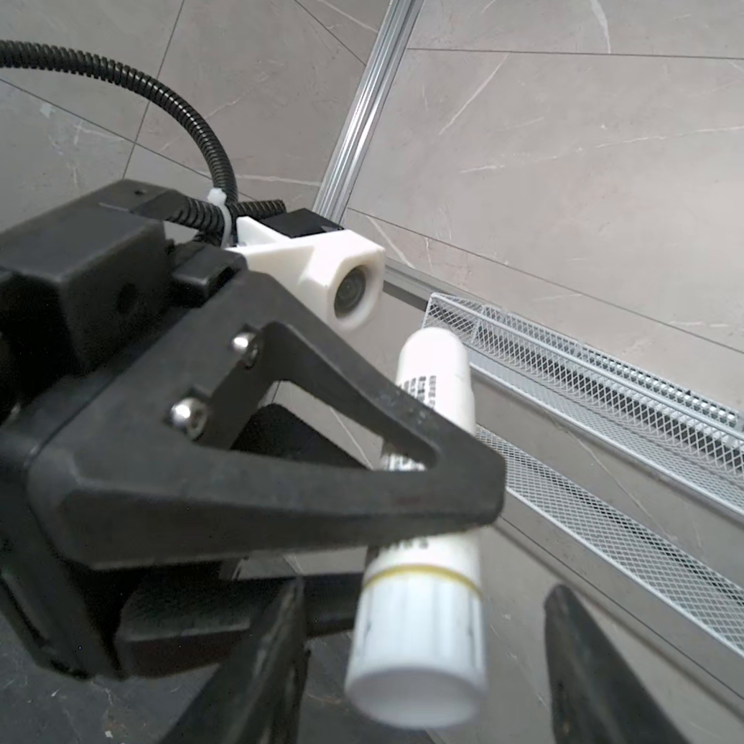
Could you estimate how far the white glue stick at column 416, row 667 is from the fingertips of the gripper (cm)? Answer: 1.4cm.
